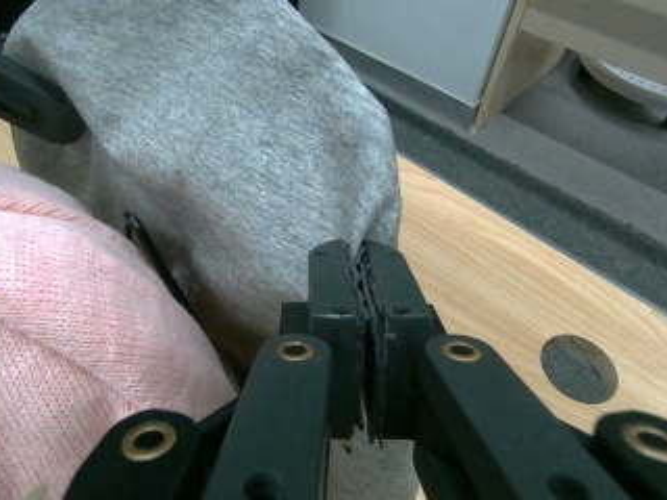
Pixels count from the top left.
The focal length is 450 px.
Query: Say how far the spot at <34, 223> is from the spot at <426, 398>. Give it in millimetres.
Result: About 95mm, straight-line.
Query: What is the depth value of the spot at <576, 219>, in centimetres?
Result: The depth is 121.3cm.
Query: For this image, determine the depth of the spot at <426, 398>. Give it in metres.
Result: Estimated at 0.075m.
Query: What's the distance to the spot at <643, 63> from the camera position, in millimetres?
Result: Close to 1070mm.
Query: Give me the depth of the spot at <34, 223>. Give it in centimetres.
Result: I'd say 10.2cm.
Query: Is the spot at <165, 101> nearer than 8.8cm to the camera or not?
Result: no
